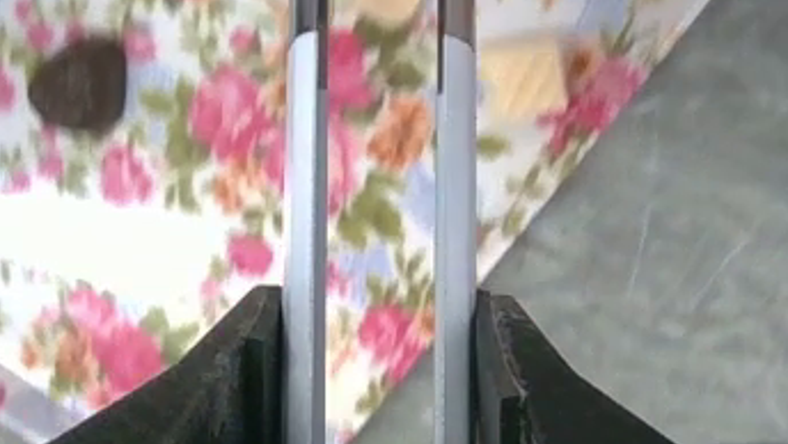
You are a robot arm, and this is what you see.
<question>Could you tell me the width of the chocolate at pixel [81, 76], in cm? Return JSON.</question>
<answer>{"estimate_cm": 3.0}</answer>
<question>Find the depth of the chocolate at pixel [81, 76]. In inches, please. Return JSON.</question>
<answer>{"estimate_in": 12.4}</answer>
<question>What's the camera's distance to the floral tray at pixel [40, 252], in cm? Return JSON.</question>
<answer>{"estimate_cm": 33.9}</answer>
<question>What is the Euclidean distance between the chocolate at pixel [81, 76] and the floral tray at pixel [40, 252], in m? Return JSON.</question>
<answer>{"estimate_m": 0.067}</answer>
